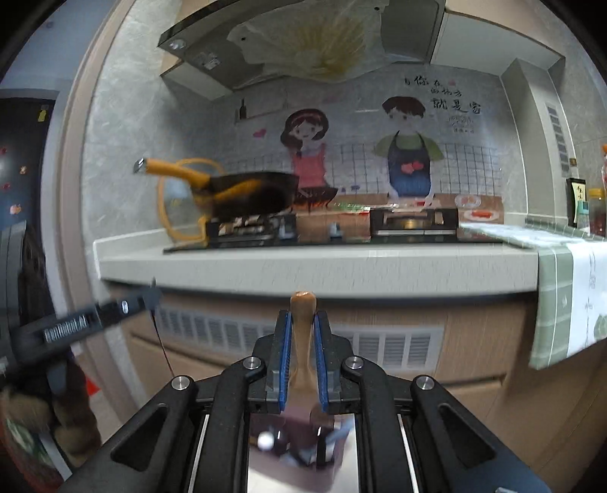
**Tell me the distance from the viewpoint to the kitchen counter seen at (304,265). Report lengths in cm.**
28.9

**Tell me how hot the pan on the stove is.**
I can't tell the pan's temperature from a photo.

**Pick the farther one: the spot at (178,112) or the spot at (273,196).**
spot at (178,112)

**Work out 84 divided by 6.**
It's 14.

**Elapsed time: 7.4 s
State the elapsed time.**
The elapsed time is 7.4 s.

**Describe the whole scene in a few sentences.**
A pale kitchen counter holds a stove with a dark pan on its left side, under a range hood and in front of a wall decorated with two cartoon figures in aprons. A green and white checked cloth hangs over the right end of the counter, with bottles behind it. In the foreground, two black gripper jaws with blue edges sit on either side of an upright wooden-looking handle, and part of another black device is at the left.

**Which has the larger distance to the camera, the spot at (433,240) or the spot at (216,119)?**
spot at (216,119)

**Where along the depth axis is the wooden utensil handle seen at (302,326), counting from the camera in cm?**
12.2

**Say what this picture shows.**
It shows a kitchen counter with a gas stove and a dark pan, seen from low down behind a black gripper that is lined up with a wooden-looking handle.

